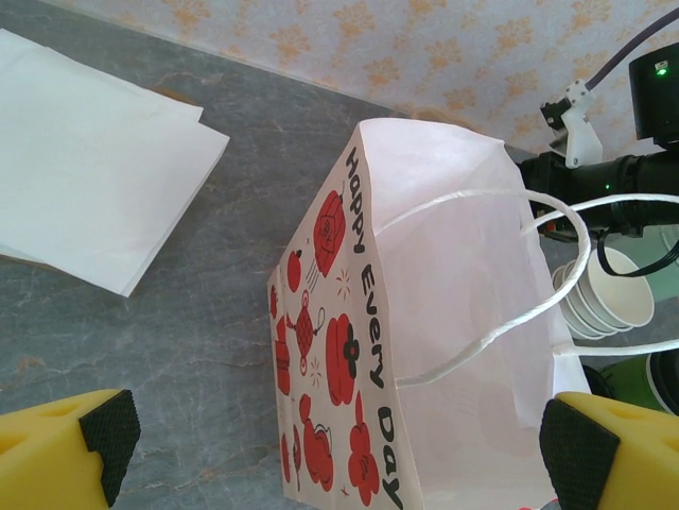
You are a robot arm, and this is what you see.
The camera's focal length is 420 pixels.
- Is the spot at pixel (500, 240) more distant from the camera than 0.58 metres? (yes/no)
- no
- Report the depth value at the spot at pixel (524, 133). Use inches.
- about 29.3 inches
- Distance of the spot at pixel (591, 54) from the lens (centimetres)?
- about 60.5 centimetres
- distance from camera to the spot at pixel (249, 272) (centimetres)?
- about 46.0 centimetres
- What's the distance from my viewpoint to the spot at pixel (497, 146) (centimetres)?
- about 27.7 centimetres
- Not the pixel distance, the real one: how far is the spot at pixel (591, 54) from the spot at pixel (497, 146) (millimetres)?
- about 478 millimetres
